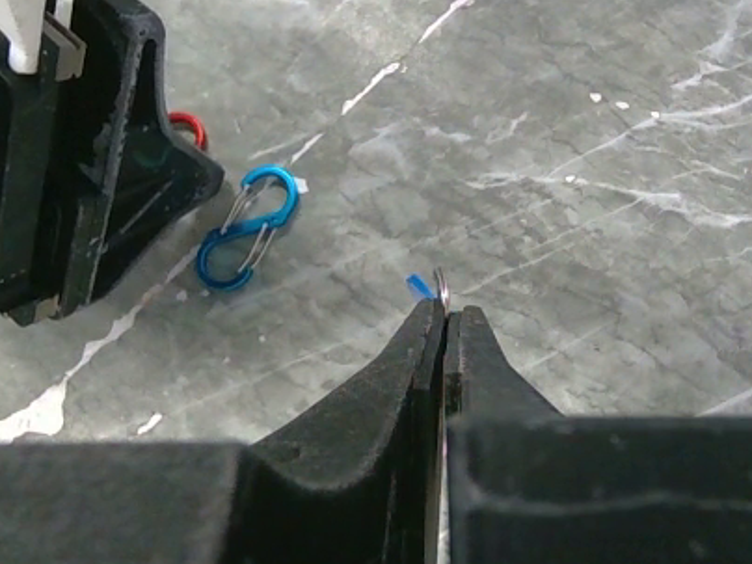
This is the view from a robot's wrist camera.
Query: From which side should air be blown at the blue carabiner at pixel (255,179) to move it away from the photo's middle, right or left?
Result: Right
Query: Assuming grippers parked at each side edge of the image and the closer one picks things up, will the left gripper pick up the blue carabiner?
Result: Yes
